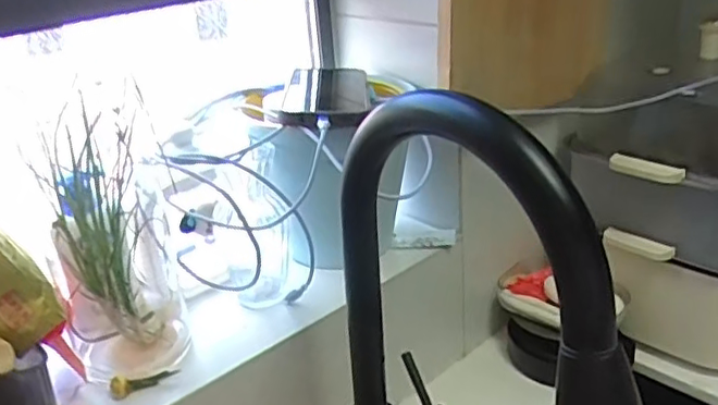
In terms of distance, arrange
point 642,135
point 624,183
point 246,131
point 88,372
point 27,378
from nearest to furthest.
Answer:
point 27,378, point 88,372, point 246,131, point 624,183, point 642,135

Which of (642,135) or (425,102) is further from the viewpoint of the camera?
(642,135)

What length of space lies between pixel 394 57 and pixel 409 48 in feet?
0.14

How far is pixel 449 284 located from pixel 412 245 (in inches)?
2.77

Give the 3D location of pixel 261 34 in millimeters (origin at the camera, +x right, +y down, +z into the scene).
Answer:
(-120, -208, 834)

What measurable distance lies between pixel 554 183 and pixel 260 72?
61.4 centimetres

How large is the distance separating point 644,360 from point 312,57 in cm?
52.0

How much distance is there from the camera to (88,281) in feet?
1.70

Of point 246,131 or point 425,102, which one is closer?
point 425,102

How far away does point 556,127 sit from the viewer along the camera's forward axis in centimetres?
77.8

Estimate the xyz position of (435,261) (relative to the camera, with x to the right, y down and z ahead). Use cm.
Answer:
(8.1, 6.3, 71.5)

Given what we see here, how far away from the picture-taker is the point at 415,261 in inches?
28.46

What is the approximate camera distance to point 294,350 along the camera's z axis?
624mm

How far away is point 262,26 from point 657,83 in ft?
1.49

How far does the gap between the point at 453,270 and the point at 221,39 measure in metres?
0.42

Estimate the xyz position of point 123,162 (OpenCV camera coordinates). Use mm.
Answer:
(-178, -30, 509)

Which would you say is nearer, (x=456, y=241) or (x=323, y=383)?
(x=323, y=383)

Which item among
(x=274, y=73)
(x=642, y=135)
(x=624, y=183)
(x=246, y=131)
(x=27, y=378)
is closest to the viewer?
(x=27, y=378)

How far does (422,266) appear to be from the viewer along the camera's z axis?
70.3 cm

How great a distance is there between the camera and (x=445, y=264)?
72.9 centimetres

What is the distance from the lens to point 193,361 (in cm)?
58.2

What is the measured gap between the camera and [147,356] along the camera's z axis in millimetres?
573

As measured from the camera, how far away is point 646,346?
0.77 m
